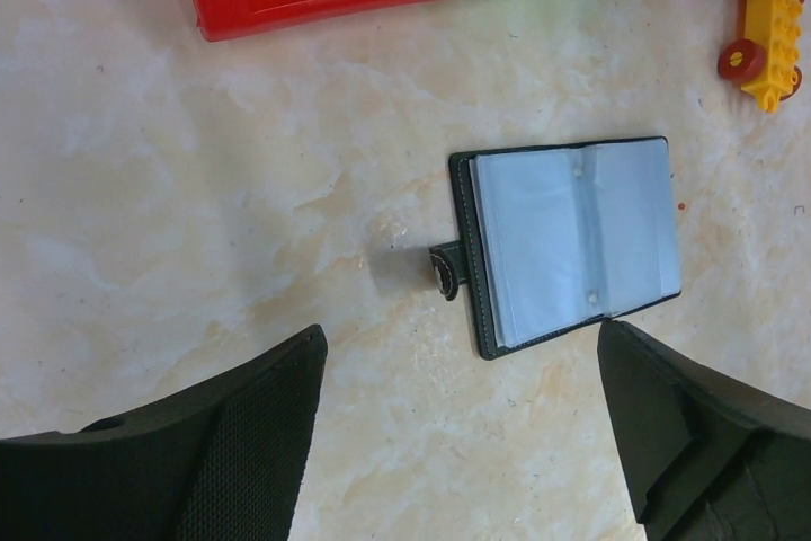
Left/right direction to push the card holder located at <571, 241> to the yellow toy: right.
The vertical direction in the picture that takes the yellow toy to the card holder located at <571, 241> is down.
